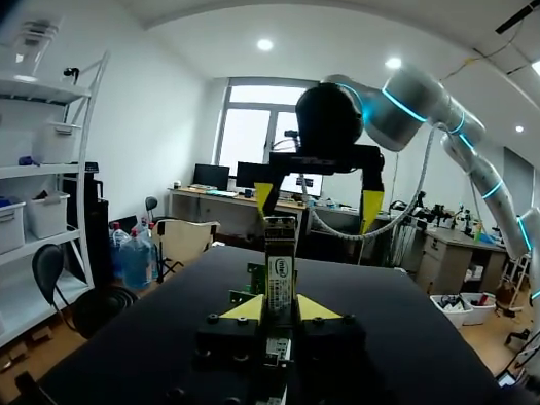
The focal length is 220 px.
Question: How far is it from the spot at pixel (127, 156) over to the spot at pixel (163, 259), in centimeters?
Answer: It comes to 135.3cm.

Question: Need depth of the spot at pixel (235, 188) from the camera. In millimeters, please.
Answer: Somewhere near 3284mm.

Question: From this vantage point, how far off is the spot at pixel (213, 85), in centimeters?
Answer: Close to 325.4cm.

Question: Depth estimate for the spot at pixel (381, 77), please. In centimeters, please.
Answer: About 222.0cm from the camera.

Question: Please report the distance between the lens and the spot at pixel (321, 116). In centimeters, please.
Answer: The camera is 22.8cm from the spot at pixel (321, 116).

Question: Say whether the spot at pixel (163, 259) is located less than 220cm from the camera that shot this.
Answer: Yes.

